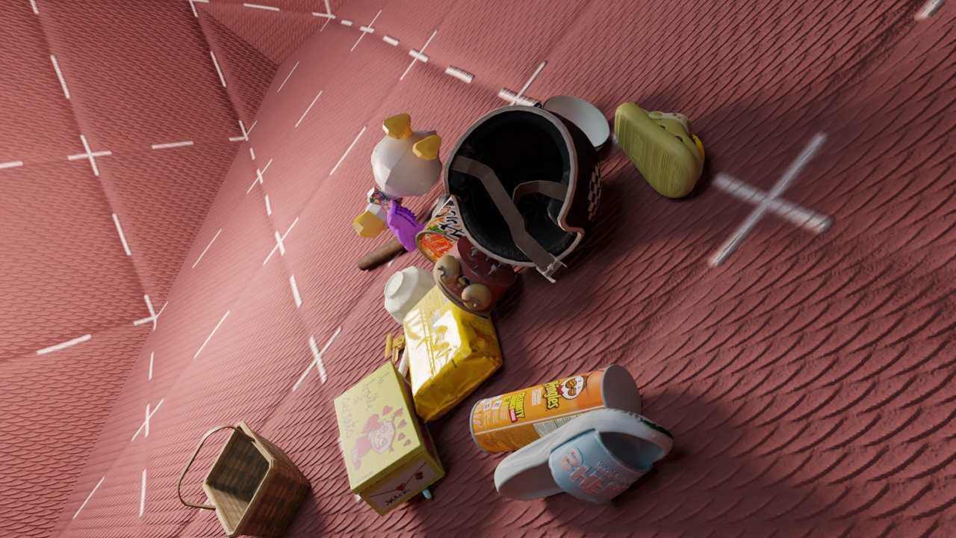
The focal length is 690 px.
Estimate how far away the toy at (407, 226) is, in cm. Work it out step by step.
Edges: (390, 200), (412, 251)
True size parallel to the image plane ≈ 10.7 cm
Apparent size = √((412 − 390)² + (251 − 200)²) = 56 px
Distance from the camera = focal length × true size / apparent size = 690 × 10.7 / 56 = 131.8 cm
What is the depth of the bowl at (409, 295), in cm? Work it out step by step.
Edges: (429, 270), (391, 316)
True size parallel to the image plane ≈ 11.2 cm
Apparent size = √((429 − 391)² + (316 − 270)²) = 60 px
Distance from the camera = focal length × true size / apparent size = 690 × 11.2 / 60 = 128.8 cm
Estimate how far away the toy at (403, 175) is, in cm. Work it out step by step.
Edges: (406, 113), (372, 238)
True size parallel to the image plane ≈ 26.5 cm
Apparent size = √((406 − 372)² + (238 − 113)²) = 130 px
Distance from the camera = focal length × true size / apparent size = 690 × 26.5 / 130 = 140.7 cm
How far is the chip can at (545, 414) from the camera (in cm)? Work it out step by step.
Edges: (470, 433), (638, 387)
True size parallel to the image plane ≈ 21.5 cm
Apparent size = √((638 − 470)² + (433 − 387)²) = 174 px
Distance from the camera = focal length × true size / apparent size = 690 × 21.5 / 174 = 85.3 cm
